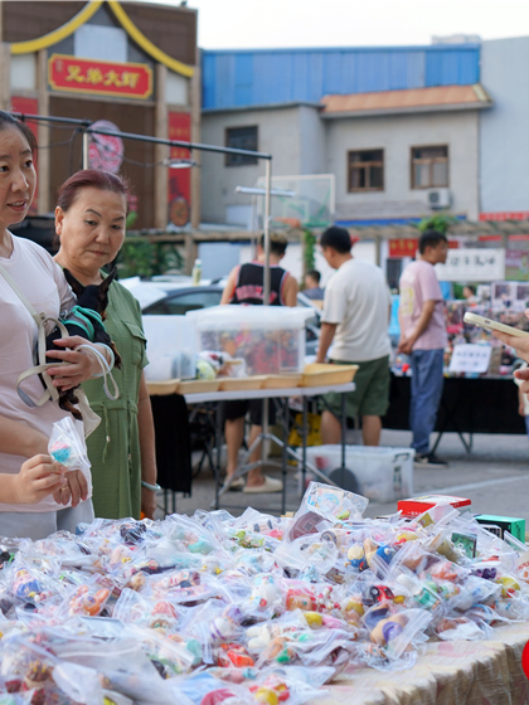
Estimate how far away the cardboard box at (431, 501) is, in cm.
260.0
